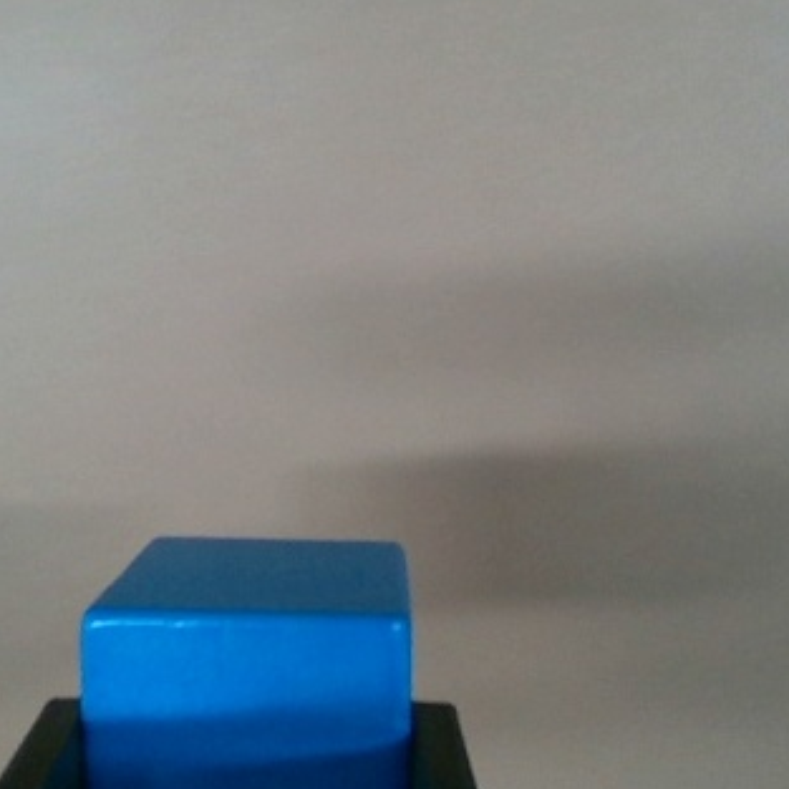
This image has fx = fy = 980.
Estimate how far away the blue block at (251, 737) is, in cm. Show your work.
Actual size ≈ 4.8 cm
Edge pixels: (84, 737), (409, 737)
Size in the image = 409 - 84 = 325 px
Depth = focal length · actual size / size in the image = 980 · 4.8 / 325 = 14.5 cm
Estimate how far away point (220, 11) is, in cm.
27.9
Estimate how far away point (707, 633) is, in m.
0.32
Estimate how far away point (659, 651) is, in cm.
31.7
